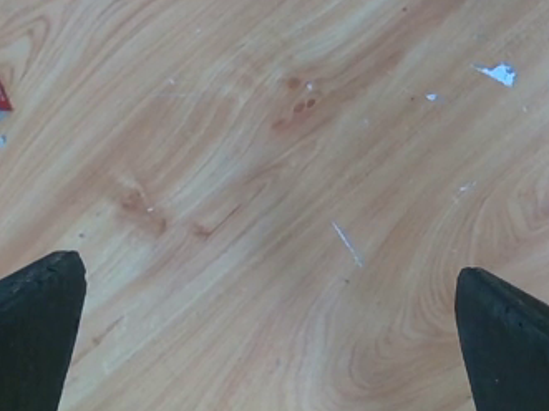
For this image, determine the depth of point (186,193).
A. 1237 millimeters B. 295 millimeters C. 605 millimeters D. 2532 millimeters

B. 295 millimeters

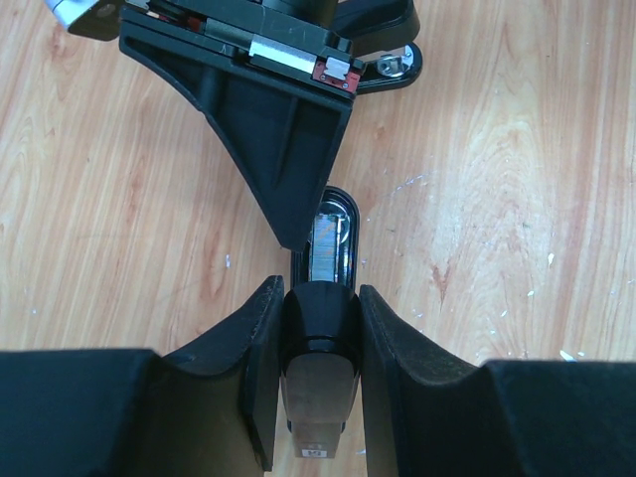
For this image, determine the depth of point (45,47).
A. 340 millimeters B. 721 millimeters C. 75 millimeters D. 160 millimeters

A. 340 millimeters

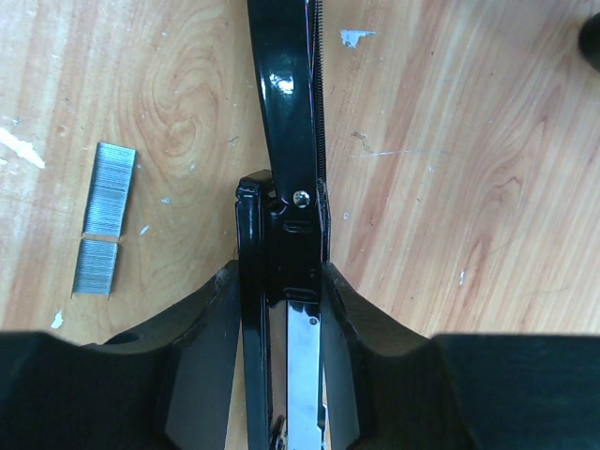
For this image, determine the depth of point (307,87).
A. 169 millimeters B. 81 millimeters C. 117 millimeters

C. 117 millimeters

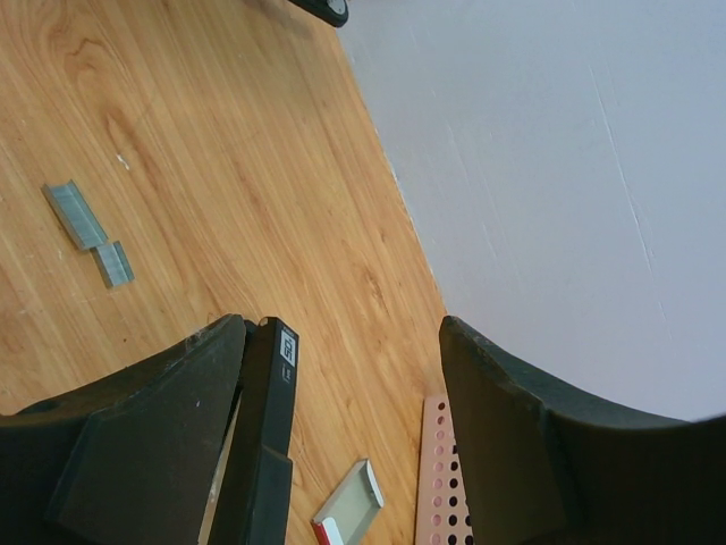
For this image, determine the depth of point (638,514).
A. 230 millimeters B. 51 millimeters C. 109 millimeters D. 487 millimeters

B. 51 millimeters

